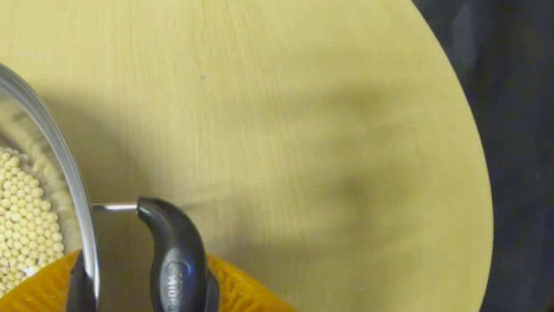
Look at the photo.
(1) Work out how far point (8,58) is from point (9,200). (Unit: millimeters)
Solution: 167 mm
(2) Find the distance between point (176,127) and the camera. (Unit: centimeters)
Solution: 23.0 cm
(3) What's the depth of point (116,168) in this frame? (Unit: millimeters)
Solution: 208 mm
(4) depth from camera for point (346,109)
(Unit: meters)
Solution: 0.274 m
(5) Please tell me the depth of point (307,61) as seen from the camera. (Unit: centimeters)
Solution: 28.1 cm
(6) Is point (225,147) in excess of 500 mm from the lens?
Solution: no
